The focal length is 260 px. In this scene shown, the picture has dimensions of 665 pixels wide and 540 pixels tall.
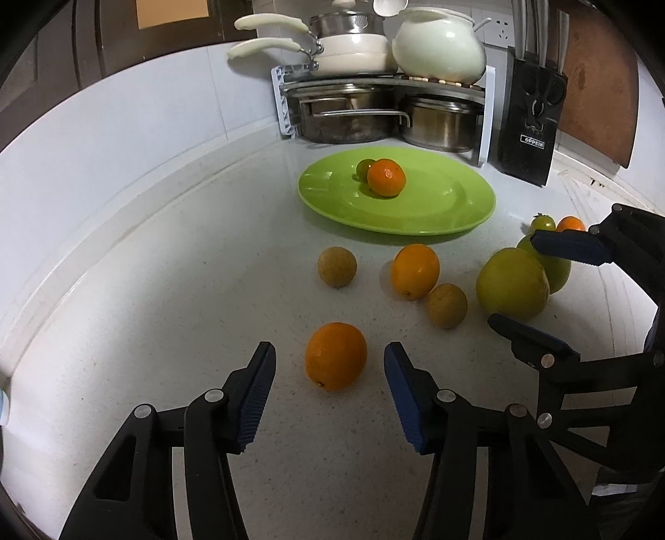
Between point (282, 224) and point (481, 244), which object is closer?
point (481, 244)

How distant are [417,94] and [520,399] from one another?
46.7 cm

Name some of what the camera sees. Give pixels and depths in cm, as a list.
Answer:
- green plate (449, 212): 22.5 cm

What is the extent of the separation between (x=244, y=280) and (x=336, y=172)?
0.19m

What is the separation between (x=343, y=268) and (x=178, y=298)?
0.465ft

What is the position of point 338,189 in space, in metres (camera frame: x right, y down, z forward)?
(0.010, -0.103, 0.274)

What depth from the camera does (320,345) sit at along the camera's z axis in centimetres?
12.1

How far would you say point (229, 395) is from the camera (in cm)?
7.3

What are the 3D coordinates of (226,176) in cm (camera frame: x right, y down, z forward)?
(-17.2, -17.6, 37.7)

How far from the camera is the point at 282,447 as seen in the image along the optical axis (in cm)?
11.0

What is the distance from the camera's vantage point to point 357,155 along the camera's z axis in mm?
328

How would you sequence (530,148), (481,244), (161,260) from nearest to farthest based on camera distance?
(481,244)
(161,260)
(530,148)

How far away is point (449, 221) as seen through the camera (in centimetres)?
20.6

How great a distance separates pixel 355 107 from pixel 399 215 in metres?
0.27

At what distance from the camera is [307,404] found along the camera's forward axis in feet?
0.41

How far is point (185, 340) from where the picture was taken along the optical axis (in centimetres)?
16.1

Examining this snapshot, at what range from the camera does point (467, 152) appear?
38.1 cm

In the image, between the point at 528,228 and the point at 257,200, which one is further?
the point at 257,200
